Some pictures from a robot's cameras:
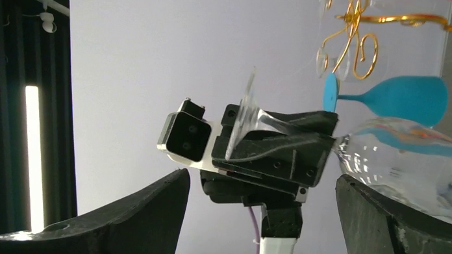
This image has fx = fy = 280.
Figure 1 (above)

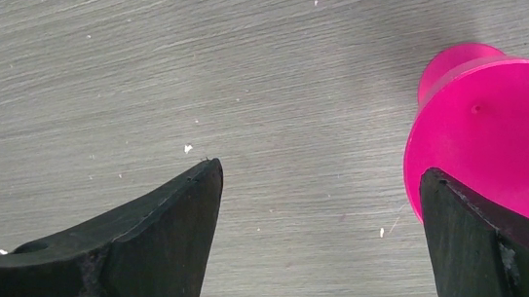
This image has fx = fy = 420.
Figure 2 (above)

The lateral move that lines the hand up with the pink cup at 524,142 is 8.0 centimetres to the right.
